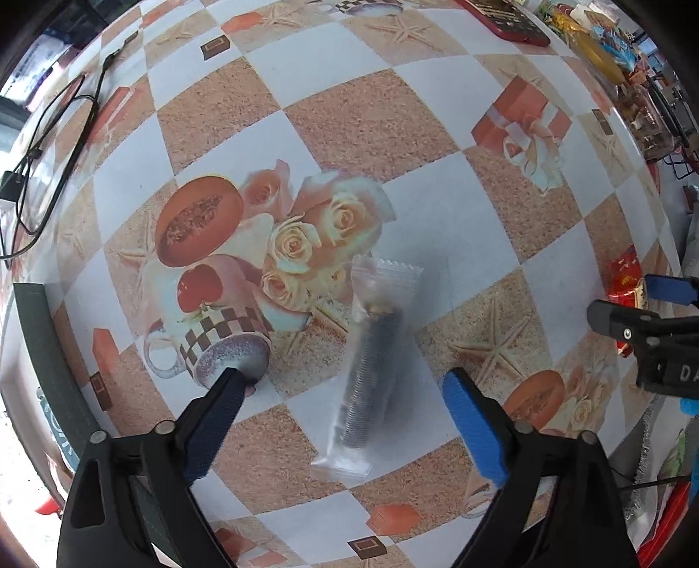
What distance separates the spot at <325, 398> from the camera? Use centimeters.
Close to 11.3cm.
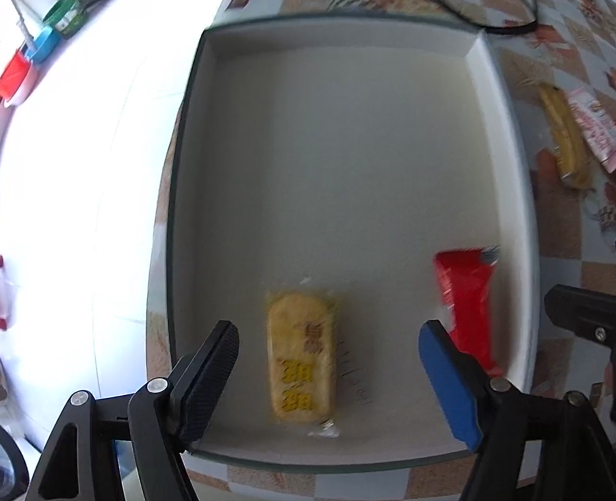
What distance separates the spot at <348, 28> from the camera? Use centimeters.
Close to 16.8cm.
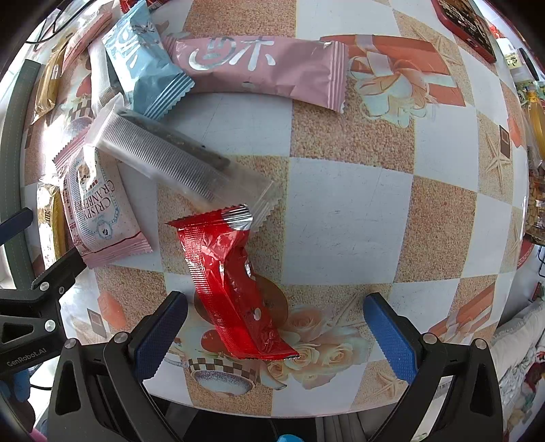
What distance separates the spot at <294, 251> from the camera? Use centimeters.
Close to 9.1cm.
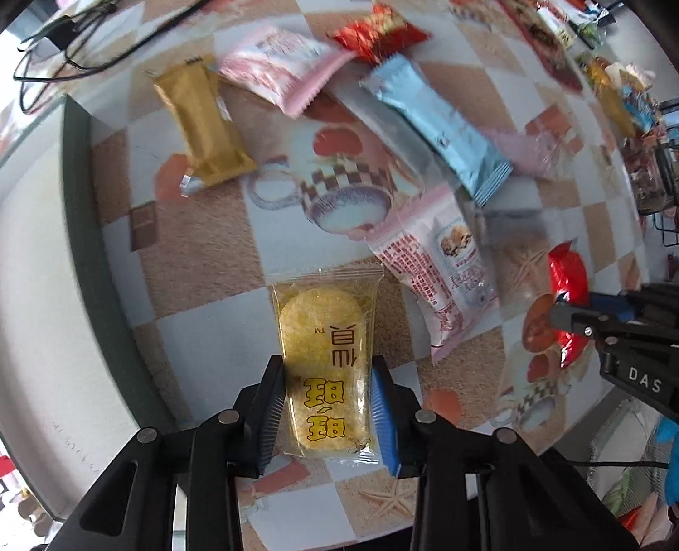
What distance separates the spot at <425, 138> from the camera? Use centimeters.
Close to 14.9cm.
